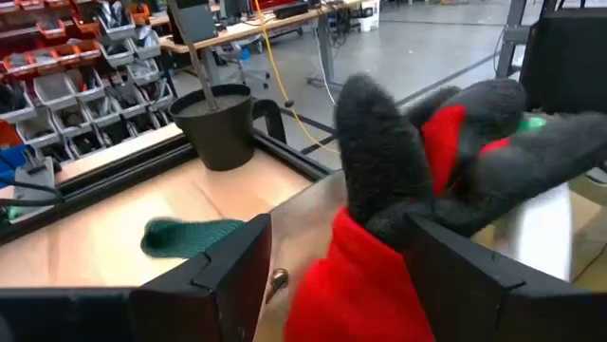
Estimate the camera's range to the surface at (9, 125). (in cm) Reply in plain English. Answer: From the viewpoint of this photo, the surface at (9, 125) is 163.1 centimeters away.
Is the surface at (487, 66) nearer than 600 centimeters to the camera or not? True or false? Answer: true
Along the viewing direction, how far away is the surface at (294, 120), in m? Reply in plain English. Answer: Seen from the camera, the surface at (294, 120) lies at a depth of 2.552 meters.
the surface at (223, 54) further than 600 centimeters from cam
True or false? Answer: false
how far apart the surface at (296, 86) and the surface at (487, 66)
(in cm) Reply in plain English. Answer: The segment joining the surface at (296, 86) and the surface at (487, 66) has a length of 188.6 centimeters.
